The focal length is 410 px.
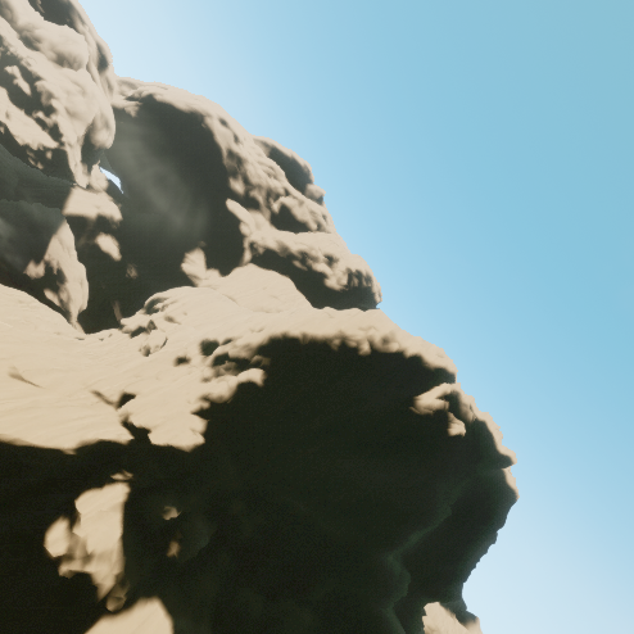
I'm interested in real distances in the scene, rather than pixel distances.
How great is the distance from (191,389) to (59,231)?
5353 centimetres

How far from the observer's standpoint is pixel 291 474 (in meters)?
33.7

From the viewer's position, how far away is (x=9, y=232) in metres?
63.8

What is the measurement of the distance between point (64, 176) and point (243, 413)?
59459mm

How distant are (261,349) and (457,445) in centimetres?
1674

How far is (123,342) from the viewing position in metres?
49.5

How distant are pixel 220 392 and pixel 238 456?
496 centimetres

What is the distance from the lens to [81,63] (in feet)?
248

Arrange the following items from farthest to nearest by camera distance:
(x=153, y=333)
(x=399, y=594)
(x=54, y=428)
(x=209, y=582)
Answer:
(x=153, y=333), (x=399, y=594), (x=209, y=582), (x=54, y=428)

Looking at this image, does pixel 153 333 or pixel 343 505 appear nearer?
pixel 343 505

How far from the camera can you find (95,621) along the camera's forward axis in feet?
77.1

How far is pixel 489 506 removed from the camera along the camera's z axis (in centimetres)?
4093

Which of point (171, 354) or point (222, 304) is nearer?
point (171, 354)

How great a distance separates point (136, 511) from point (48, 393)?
377 inches

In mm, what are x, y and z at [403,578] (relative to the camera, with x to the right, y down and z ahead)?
(7414, 21699, 36106)

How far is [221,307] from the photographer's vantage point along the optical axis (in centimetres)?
5256

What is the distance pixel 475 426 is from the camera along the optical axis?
34379 millimetres

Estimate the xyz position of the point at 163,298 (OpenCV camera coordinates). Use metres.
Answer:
(-19.80, -2.65, 54.96)

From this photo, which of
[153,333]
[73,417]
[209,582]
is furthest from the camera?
[153,333]

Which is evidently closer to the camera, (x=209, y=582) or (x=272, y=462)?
(x=209, y=582)

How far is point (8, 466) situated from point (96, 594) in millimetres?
8183

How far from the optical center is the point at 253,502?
33366mm

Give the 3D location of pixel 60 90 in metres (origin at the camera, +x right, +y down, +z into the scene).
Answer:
(-42.47, -37.95, 68.21)
